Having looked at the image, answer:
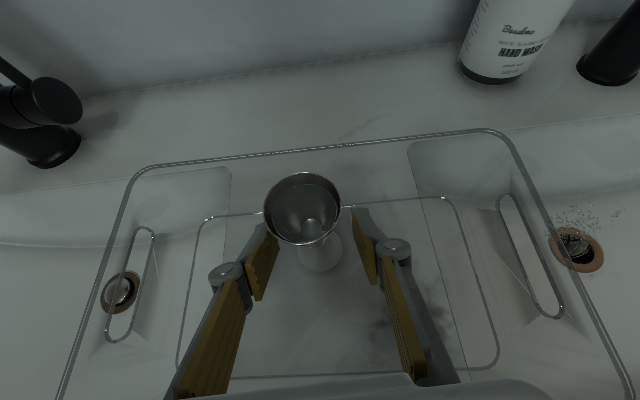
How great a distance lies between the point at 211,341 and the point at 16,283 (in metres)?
0.501

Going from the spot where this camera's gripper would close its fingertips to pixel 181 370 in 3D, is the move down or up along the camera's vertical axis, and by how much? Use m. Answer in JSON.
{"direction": "down", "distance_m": 0.024}

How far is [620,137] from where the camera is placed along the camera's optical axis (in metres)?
0.270

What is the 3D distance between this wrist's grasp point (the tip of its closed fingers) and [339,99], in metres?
0.194

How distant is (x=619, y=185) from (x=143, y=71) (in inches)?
25.94

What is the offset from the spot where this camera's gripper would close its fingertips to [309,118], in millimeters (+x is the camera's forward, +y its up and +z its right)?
(117, 121, -8)

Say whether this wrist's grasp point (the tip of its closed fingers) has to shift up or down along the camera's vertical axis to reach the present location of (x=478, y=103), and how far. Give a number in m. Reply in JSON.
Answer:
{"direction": "up", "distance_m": 0.132}

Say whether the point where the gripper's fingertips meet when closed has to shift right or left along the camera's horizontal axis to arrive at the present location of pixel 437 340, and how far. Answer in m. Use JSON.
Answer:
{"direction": "right", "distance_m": 0.041}

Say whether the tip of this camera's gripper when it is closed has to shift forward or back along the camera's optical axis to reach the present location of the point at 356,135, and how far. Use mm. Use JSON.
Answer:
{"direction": "forward", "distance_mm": 99}

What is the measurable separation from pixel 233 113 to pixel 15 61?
10.53 inches

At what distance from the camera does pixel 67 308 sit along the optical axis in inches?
14.46

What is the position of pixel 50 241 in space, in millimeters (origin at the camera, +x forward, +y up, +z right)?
(390, -65, -420)

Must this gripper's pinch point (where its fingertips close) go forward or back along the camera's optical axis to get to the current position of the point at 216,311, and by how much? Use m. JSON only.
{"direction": "back", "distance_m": 0.071}

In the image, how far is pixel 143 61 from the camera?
1.023ft

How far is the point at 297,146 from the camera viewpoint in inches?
10.68

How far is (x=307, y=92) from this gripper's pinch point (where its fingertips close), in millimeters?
210

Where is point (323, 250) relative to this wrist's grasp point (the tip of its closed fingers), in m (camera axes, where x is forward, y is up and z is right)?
(0.015, -0.010, 0.007)

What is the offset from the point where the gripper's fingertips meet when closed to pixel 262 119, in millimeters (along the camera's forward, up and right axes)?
(125, 123, -63)

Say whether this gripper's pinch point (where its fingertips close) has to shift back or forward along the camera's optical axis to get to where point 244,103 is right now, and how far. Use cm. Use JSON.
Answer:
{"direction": "forward", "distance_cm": 14.0}

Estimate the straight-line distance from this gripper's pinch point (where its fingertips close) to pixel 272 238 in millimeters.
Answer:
29
